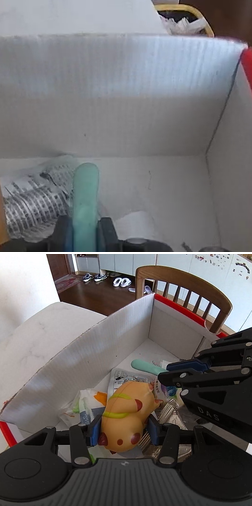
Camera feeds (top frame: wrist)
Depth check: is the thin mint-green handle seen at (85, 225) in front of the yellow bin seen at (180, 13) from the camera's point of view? yes
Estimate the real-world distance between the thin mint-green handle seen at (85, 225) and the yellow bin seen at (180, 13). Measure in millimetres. about 1270 mm
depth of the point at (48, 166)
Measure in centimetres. about 23.8 cm
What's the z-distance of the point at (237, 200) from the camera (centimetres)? about 20.1 cm
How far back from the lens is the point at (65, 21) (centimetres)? about 37.5 cm
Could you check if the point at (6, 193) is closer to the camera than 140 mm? no
